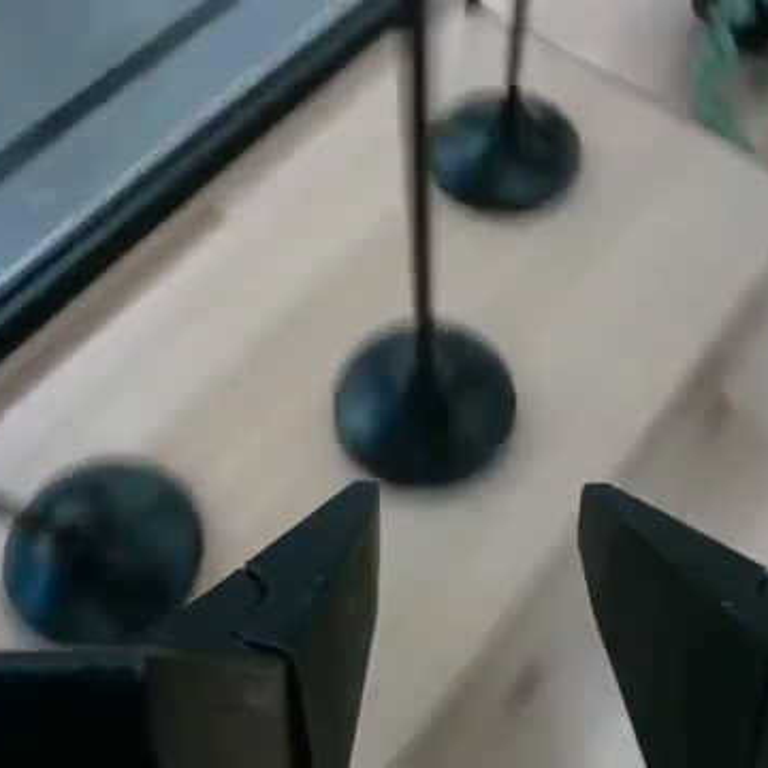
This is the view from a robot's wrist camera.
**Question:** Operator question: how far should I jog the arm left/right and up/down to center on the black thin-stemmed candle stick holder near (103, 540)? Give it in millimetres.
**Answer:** Left by 117 mm / down by 71 mm

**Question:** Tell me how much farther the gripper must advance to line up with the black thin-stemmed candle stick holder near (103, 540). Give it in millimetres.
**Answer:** Roughly 103 mm

